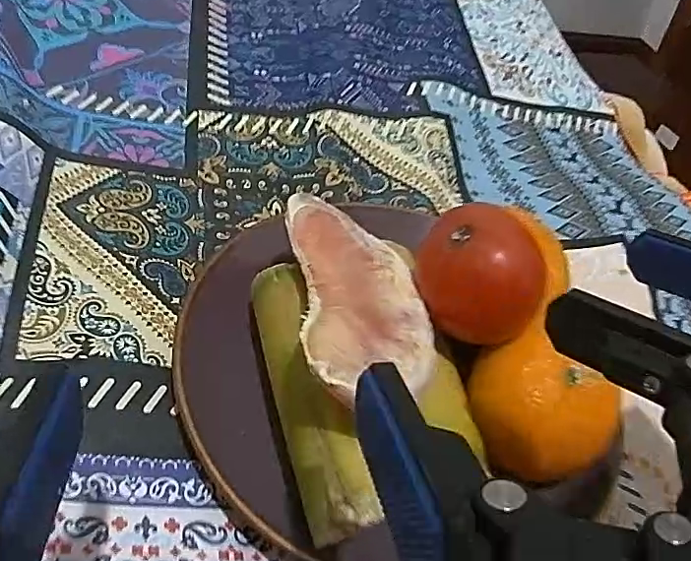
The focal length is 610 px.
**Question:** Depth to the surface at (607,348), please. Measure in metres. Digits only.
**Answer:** 0.144

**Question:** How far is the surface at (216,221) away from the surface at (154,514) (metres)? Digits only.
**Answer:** 0.151

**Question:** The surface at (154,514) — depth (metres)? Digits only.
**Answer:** 0.186

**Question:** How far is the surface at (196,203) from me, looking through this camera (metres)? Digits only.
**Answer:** 0.294

